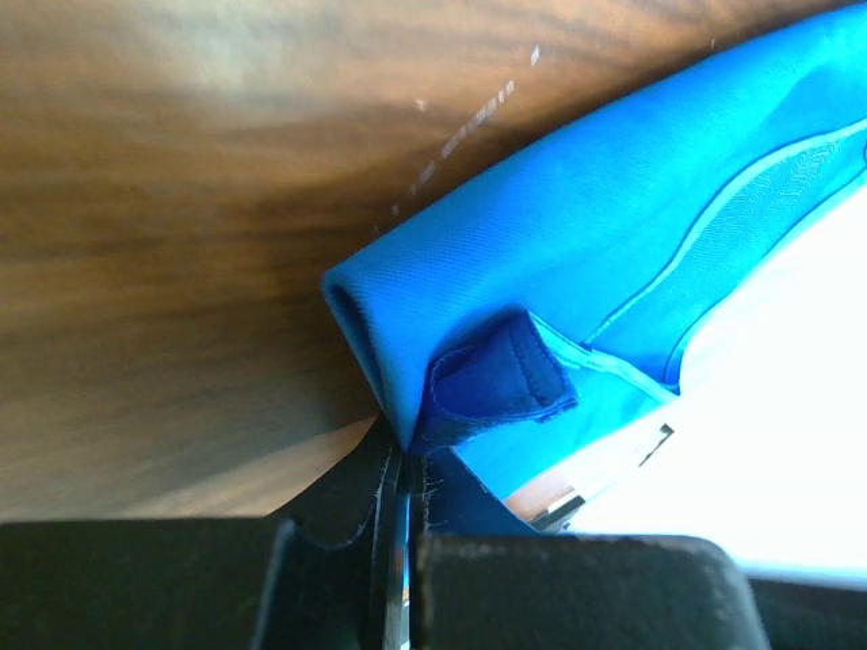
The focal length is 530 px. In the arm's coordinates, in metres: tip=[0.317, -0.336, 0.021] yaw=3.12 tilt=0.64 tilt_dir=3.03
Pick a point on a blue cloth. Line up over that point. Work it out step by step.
Blue cloth: at (579, 285)
Spot straight below the gripper: (401, 401)
Gap right in the image ~ 0.064 m
Gap up in the image ~ 0.013 m
Image right, in the arm's axes = (cos(yaw), sin(yaw)) = (cos(3.12), sin(3.12)) = (-1.000, 0.022)
Image up, in the arm's axes = (-sin(yaw), cos(yaw)) = (-0.022, -1.000)
Move = gap right * image right + gap up * image up = 0.064 * (-1.000, 0.022) + 0.013 * (-0.022, -1.000) = (-0.064, -0.012) m
Target = tip + move = (0.317, -0.336) + (-0.064, -0.012) = (0.253, -0.348) m
Length of the move = sqrt((-0.064)**2 + (-0.012)**2) = 0.065 m
Lined up before the move (within 0.02 m)? 0.065 >= 0.02, so no
